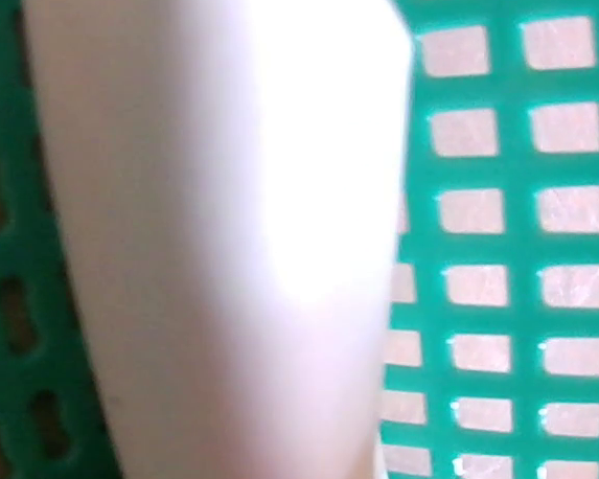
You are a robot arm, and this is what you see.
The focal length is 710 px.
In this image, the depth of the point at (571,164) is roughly 90 mm.
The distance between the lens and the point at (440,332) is 108 mm.
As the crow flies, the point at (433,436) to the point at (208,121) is 87 mm.
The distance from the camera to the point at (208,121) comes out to 45 mm.
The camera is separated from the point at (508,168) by 95 mm.
